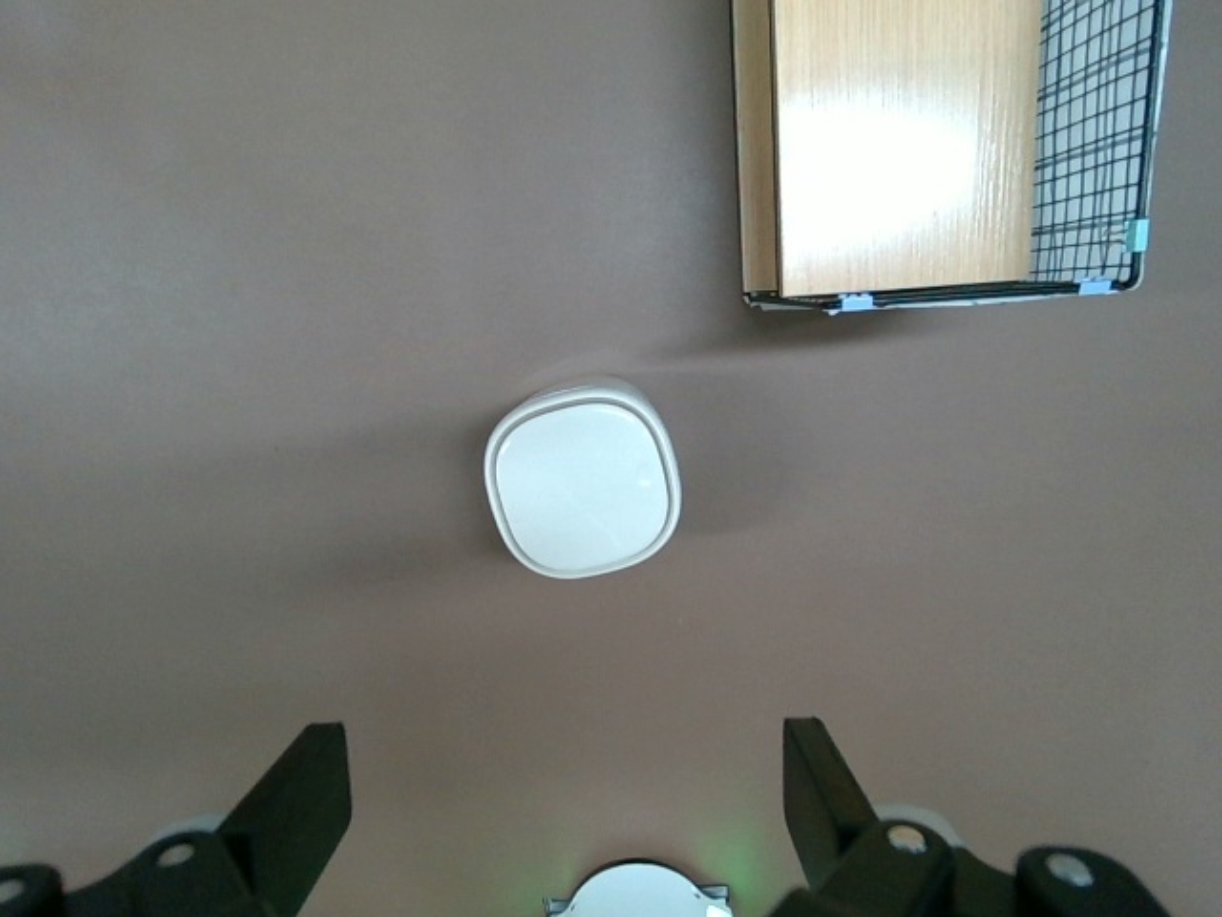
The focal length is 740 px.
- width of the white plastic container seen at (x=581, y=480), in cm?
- 13.4 cm.
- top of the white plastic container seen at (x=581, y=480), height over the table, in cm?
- 14.1 cm.
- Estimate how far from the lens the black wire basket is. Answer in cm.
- 40.5 cm.
